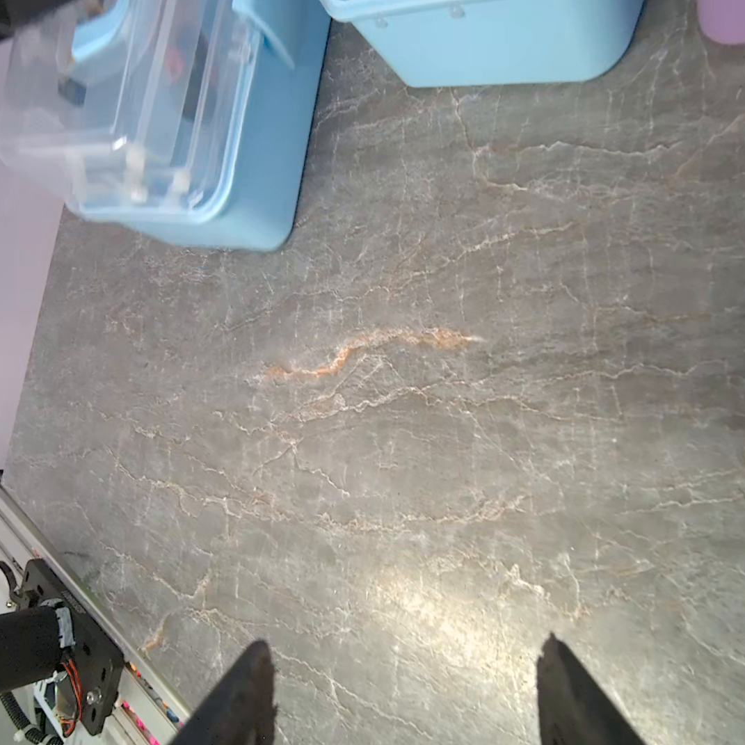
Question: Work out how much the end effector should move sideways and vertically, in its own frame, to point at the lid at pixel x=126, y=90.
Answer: 17.0 cm left, 12.2 cm up

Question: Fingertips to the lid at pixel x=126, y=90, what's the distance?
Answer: approx 34.3 cm

